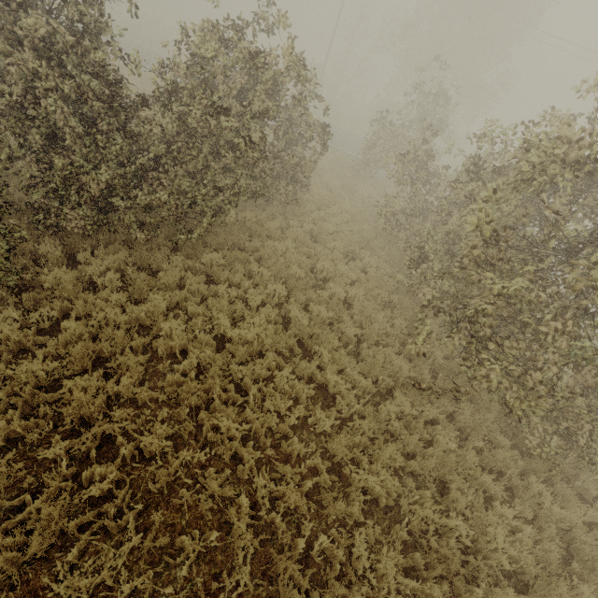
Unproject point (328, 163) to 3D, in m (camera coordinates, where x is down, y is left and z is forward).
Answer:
(-7.62, -1.66, 16.88)

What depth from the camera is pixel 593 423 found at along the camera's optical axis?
521 centimetres

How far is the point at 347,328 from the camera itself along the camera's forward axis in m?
7.71

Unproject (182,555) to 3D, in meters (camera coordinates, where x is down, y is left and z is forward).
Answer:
(3.24, 1.47, 3.78)

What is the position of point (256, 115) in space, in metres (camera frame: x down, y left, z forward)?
(-4.28, 0.99, 6.96)

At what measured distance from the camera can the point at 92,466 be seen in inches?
160

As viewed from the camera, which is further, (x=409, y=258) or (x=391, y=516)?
(x=409, y=258)

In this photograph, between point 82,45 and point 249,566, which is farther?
point 82,45

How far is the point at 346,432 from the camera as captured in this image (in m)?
5.55

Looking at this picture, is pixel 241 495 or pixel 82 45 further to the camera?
pixel 82 45

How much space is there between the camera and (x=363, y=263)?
1038 cm

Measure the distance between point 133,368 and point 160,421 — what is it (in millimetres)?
1052

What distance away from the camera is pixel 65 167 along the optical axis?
5.94 m

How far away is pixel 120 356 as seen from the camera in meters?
5.55

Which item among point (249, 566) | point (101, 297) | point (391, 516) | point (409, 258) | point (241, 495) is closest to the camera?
point (249, 566)

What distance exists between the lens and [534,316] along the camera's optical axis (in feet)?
15.8

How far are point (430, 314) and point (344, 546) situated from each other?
6.95 m

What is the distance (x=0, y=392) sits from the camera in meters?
4.45

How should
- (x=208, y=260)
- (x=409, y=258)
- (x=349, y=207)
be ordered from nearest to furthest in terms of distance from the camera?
(x=208, y=260) → (x=409, y=258) → (x=349, y=207)

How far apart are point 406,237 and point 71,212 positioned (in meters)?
10.1

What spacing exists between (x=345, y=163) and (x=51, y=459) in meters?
18.8

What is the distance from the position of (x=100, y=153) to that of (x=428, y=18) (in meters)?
34.0

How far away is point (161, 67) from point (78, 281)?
5267 mm
